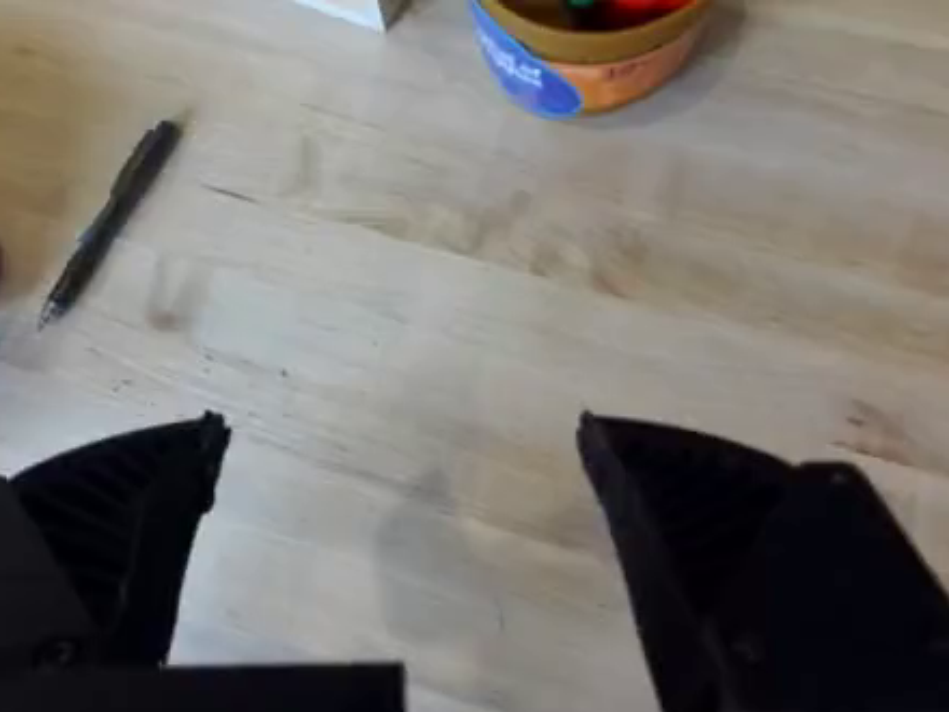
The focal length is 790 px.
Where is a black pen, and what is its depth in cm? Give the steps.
Position in the image: (149, 158)
Endpoints: (39, 328), (171, 123)
Span in the image = sqrt((171 - 39)^2 + (328 - 123)^2) = 244 px
Real span ≈ 14.6 cm
Distance = focal length * real span / span in the image = 790 * 14.6 / 244 = 47.3 cm
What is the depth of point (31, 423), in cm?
45.8
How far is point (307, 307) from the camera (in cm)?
44.8
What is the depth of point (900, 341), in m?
0.401
